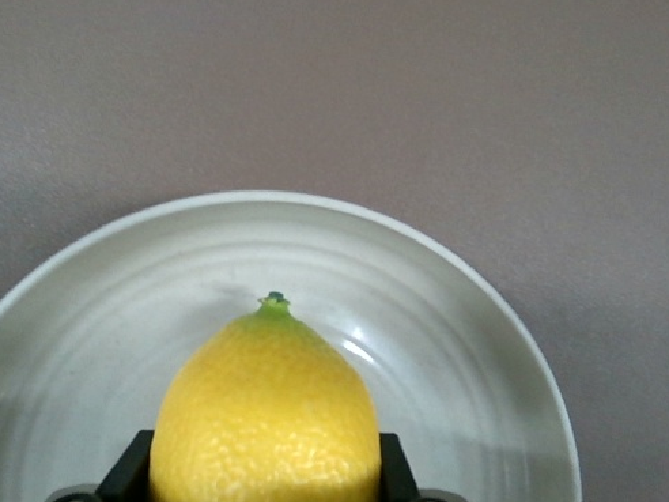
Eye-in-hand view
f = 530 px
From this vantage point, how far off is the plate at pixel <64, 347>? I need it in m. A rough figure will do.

0.15 metres

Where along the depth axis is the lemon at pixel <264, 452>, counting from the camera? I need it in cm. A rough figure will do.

11 centimetres

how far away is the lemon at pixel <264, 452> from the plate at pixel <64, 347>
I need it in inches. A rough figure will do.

3 inches

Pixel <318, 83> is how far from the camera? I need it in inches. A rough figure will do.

7 inches

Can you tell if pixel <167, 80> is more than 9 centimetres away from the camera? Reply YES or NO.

YES

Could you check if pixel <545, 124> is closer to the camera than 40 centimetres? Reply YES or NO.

YES

